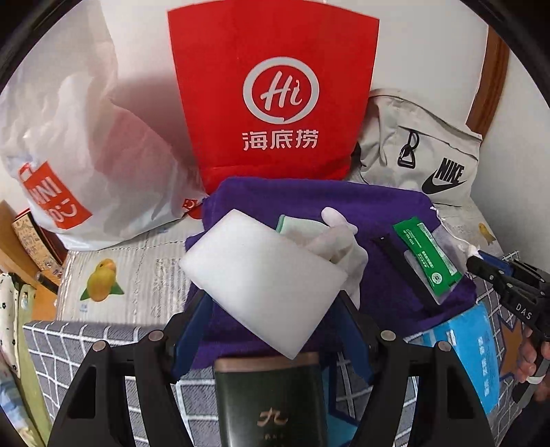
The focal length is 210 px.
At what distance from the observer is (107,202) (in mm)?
173

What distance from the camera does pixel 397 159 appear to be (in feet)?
0.892

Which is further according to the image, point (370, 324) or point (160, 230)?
point (160, 230)

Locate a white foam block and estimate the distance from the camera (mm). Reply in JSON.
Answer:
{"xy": [261, 278], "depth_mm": 106}

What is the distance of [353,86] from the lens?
189mm

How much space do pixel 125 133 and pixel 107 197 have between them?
0.070m

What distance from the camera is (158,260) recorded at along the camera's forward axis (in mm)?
244

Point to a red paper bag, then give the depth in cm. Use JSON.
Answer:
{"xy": [275, 96], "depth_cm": 19.6}

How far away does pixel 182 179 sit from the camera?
0.886 ft

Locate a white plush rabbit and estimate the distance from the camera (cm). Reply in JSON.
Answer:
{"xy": [339, 241], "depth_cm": 19.7}

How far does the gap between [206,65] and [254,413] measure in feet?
1.006

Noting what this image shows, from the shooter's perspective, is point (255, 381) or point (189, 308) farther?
point (255, 381)

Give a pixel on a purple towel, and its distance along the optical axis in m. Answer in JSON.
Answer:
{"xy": [309, 203], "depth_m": 0.287}

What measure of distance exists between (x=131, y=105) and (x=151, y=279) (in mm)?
286

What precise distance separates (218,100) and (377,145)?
24.8 cm

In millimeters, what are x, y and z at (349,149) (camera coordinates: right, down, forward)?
(111, -128, 268)

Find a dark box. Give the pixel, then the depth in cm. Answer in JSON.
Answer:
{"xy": [271, 401], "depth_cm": 11.4}

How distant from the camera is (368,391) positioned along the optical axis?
0.159 meters

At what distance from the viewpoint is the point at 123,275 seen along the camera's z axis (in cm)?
22.6

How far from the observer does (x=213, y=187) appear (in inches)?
11.72

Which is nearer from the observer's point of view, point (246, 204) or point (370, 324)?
point (370, 324)

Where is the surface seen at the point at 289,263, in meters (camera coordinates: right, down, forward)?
(0.010, 0.013, 0.112)

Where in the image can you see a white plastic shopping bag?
[68, 147]
